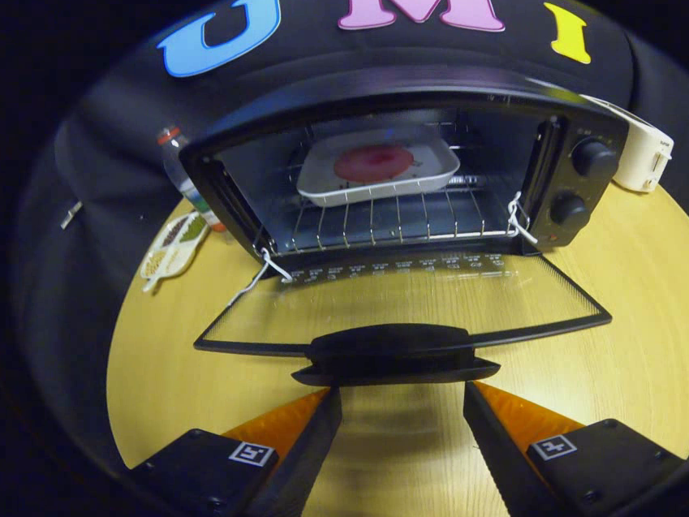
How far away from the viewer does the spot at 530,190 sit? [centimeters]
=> 14.4 cm or so.
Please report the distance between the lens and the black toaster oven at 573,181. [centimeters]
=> I'd estimate 12.1 cm.
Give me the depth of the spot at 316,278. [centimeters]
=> About 24.9 cm from the camera.
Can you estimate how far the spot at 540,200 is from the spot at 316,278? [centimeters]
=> Around 20.9 cm, point to point.
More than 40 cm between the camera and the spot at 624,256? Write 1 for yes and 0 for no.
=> 0
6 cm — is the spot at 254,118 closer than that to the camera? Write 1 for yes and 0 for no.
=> 0
